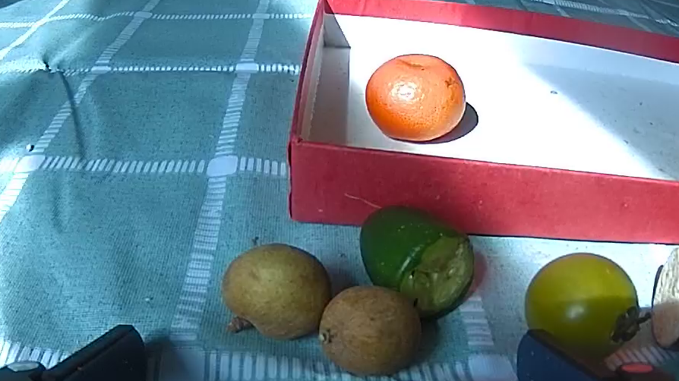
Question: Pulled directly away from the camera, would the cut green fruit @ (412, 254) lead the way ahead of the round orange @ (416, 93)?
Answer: no

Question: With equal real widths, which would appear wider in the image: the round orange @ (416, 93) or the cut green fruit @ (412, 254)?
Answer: the cut green fruit

